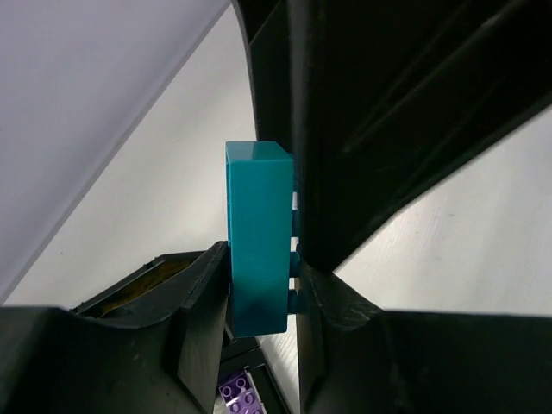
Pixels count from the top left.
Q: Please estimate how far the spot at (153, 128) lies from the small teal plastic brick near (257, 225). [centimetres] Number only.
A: 48.9
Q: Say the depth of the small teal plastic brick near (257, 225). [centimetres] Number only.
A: 10.3
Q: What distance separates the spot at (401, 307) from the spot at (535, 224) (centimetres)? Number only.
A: 16.1
